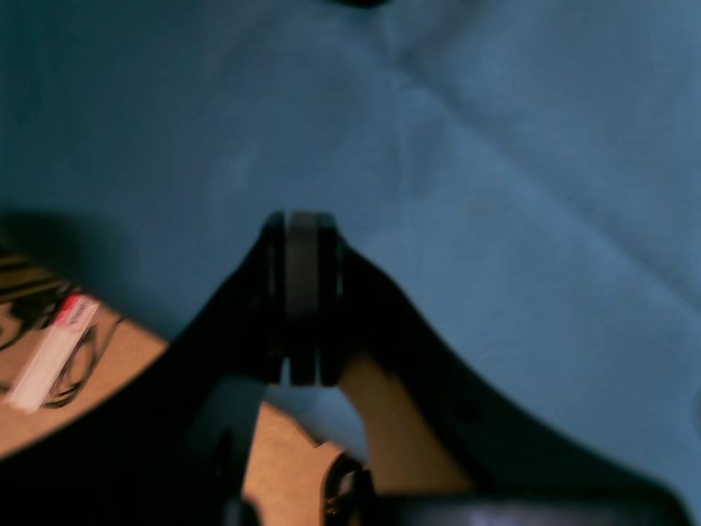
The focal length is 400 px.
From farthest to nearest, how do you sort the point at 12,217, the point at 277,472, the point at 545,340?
the point at 277,472 > the point at 545,340 > the point at 12,217

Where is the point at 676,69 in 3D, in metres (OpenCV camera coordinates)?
(0.176, -0.105, 0.233)

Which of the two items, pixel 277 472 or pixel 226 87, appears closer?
pixel 226 87

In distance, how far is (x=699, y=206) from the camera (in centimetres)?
24.3

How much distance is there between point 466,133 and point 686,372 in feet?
0.630

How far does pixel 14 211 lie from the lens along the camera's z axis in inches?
6.55

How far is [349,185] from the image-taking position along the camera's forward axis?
197mm

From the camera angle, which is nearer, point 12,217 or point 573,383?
point 12,217

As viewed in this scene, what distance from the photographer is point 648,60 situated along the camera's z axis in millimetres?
229

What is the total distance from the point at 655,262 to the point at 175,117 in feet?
0.870

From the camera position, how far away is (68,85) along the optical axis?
167 millimetres

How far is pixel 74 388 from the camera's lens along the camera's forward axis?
2.620 feet

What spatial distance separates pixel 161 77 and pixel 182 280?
94mm

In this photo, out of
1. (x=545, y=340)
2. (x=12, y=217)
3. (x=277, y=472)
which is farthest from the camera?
(x=277, y=472)

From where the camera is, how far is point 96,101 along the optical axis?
0.170 metres

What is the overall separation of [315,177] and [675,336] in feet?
0.736

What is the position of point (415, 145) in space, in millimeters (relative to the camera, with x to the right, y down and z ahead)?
(31, -58, 202)

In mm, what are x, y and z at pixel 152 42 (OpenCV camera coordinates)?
(-90, -101, 174)

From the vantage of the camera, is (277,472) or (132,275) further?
(277,472)

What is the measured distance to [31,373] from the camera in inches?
28.49

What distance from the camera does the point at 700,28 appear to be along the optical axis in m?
0.235

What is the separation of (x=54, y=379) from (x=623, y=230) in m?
0.935

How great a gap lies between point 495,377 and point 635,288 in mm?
95
